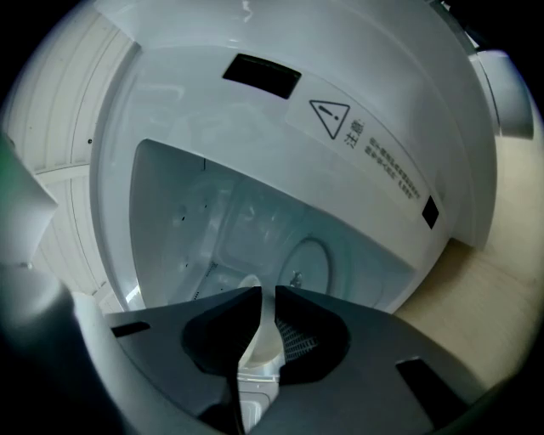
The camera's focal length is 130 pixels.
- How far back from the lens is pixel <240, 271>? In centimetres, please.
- about 37.2 centimetres
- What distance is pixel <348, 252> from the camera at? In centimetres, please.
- about 14.0 centimetres
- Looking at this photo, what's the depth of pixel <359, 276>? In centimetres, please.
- about 11.4 centimetres
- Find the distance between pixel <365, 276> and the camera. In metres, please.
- about 0.108 metres
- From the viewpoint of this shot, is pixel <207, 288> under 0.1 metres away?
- no
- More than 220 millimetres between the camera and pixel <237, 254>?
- yes
